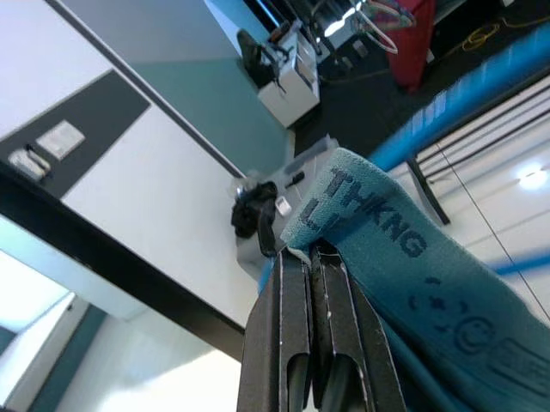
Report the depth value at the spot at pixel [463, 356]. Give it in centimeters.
Roughly 10.7 cm from the viewpoint.

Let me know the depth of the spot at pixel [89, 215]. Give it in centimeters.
Depth: 100.4 cm.

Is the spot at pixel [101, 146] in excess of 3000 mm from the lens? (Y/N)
N

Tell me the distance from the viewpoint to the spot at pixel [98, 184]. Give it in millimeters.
Roughly 1079 mm from the viewpoint.

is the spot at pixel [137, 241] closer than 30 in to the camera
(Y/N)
N

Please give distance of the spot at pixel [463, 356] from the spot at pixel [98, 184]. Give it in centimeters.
115.4 cm

